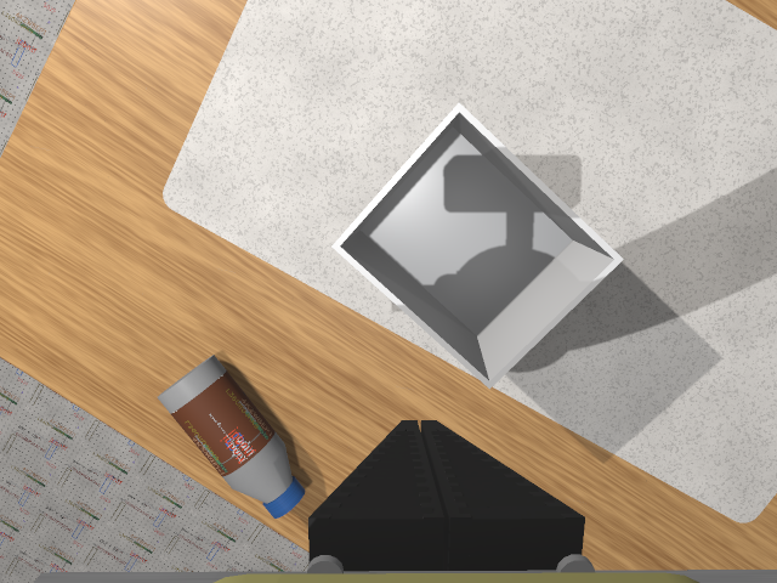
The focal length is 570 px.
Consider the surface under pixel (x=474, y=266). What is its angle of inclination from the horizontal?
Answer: ~0°
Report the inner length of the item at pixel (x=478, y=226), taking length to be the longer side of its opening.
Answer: ~4.5 inches
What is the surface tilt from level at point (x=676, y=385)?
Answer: ~0°
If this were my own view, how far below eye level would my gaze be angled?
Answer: ~78°
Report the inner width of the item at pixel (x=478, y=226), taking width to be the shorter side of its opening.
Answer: ~3.8 inches
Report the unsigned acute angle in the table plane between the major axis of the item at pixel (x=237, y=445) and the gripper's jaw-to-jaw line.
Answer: ~53°
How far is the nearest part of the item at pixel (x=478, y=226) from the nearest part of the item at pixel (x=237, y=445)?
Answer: ~5.4 inches
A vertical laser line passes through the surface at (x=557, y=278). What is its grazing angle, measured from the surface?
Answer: ~0°
